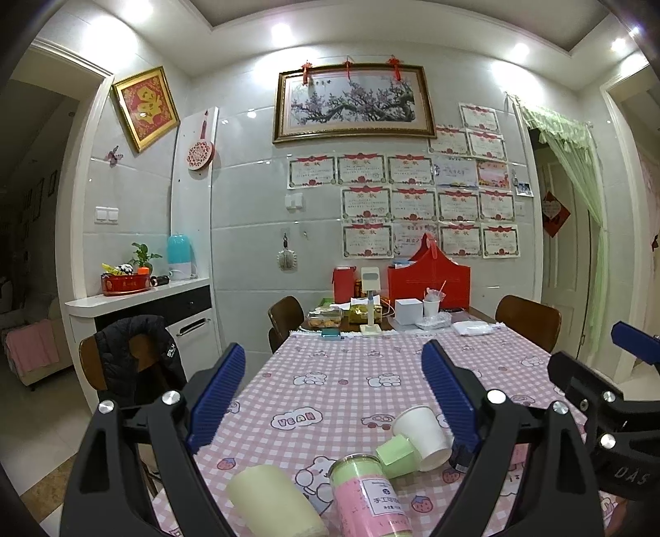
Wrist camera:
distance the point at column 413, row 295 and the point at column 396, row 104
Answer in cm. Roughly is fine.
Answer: 113
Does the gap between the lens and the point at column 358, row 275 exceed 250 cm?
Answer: No
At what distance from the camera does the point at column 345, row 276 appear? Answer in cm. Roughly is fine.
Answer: 124
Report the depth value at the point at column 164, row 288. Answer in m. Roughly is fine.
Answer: 1.07
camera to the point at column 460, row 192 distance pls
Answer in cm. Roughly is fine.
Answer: 127
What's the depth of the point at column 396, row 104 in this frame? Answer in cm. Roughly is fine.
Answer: 124
